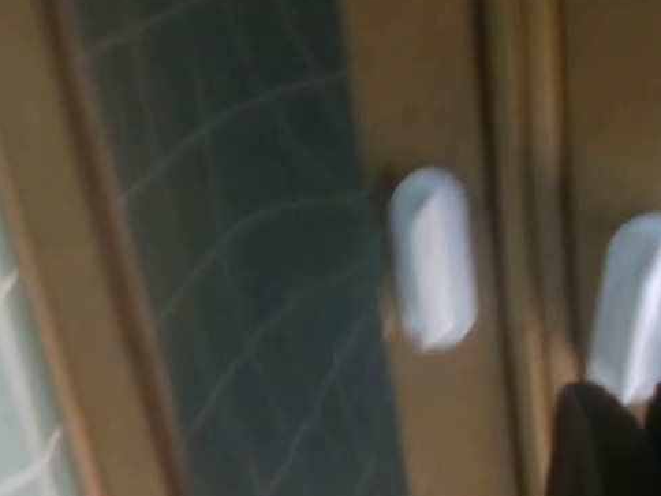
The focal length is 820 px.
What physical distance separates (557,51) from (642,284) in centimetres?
4.7

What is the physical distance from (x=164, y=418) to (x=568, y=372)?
4.66 inches

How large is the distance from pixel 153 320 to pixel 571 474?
139 millimetres

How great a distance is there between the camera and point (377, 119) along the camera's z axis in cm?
17.7

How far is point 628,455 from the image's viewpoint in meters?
0.088

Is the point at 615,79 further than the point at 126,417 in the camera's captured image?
No

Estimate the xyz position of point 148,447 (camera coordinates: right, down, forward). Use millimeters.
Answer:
(-55, 60, 244)

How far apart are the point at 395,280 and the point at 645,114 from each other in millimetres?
62

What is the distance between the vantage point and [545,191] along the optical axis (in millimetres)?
166

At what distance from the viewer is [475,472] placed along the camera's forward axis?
0.649ft

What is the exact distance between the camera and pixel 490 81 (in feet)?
0.537

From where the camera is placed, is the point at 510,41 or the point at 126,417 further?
the point at 126,417

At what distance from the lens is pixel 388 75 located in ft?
0.567

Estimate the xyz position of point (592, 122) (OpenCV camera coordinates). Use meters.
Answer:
(0.049, -0.024, 0.159)

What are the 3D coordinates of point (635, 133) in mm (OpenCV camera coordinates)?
(57, -21, 157)

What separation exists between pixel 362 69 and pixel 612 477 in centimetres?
11.1

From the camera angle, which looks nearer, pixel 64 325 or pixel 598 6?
pixel 598 6

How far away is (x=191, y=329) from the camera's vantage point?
0.215m

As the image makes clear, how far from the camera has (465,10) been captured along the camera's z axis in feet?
0.528

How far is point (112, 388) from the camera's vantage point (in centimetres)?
23.8
